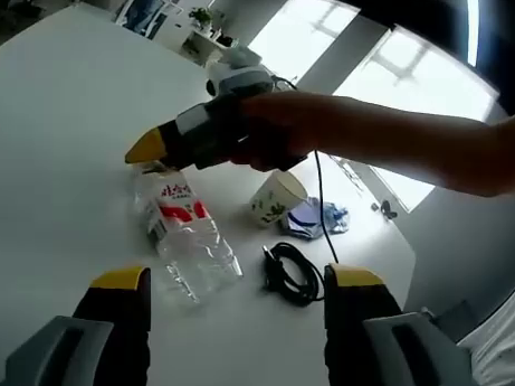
Using column numbers that increase to the right, is the column of the paper cup the smaller number compared with the bottle at (198, 260)?

no

If you cut out the bottle at (198, 260) and the paper cup and pasted them in a row keeping their left-to-right order, which would be leftmost, the bottle at (198, 260) or the paper cup?

the bottle

